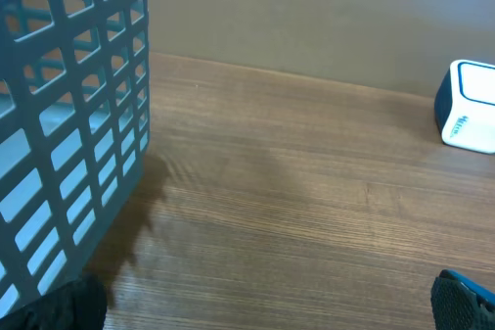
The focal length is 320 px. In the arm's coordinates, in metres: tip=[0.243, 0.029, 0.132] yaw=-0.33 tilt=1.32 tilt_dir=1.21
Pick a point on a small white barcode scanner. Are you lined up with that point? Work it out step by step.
Small white barcode scanner: pixel (477, 117)
Going straight down, the gripper lands: below the picture
Gap right in the picture ≈ 0.292 m
Gap up in the picture ≈ 0.325 m
Picture right, in the arm's axes = (cos(yaw), sin(yaw)) = (cos(-0.33), sin(-0.33)) = (0.946, -0.324)
Picture up, in the arm's axes = (-sin(yaw), cos(yaw)) = (0.324, 0.946)
Move = gap right * picture right + gap up * picture up = 0.292 * (0.946, -0.324) + 0.325 * (0.324, 0.946) = (0.382, 0.213) m
Goal = tip + move = (0.243, 0.029) + (0.382, 0.213) = (0.625, 0.242) m
Length of the move = sqrt(0.382^2 + 0.213^2) = 0.437 m
Lined up (within 0.02 m)? 0.437 >= 0.02, so no
